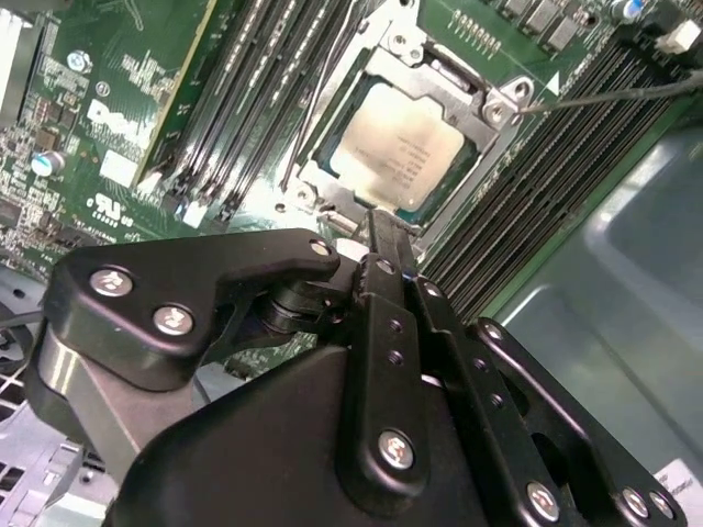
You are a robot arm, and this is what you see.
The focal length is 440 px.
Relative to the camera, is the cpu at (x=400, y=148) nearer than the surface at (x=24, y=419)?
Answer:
Yes
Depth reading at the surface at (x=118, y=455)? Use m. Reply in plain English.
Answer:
From where the picture was taken, the surface at (x=118, y=455) is about 0.062 metres away.
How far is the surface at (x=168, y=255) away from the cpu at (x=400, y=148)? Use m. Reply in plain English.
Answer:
The estimated distance from the cpu at (x=400, y=148) to the surface at (x=168, y=255) is 0.117 metres.
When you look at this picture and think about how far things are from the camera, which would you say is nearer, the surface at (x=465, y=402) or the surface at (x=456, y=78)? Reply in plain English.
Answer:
When the surface at (x=465, y=402) and the surface at (x=456, y=78) are compared by distance to the camera, the closer is the surface at (x=465, y=402).
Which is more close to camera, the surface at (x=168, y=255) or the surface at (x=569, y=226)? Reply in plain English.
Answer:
Depth-wise, of the surface at (x=168, y=255) and the surface at (x=569, y=226), the nearer is the surface at (x=168, y=255).
